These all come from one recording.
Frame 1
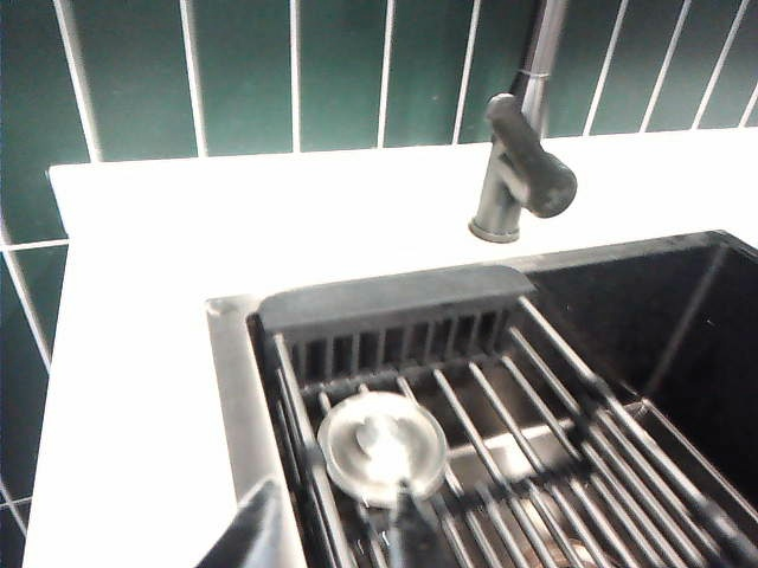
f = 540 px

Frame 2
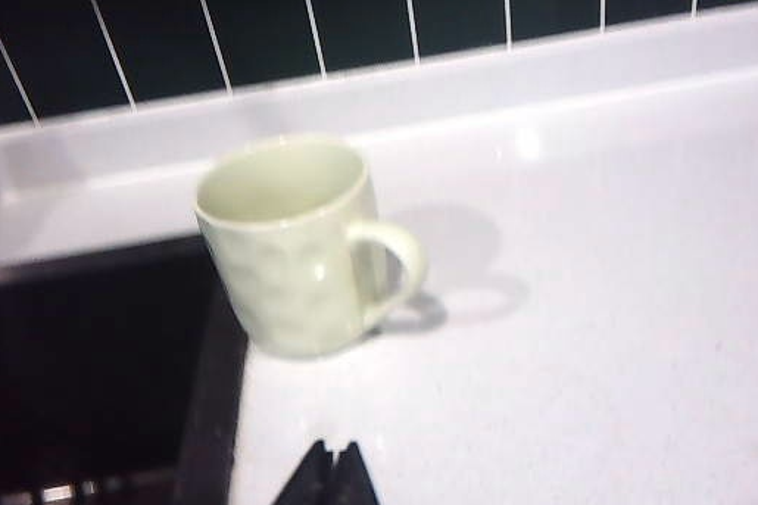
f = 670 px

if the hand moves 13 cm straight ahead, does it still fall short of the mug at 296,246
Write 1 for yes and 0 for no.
1
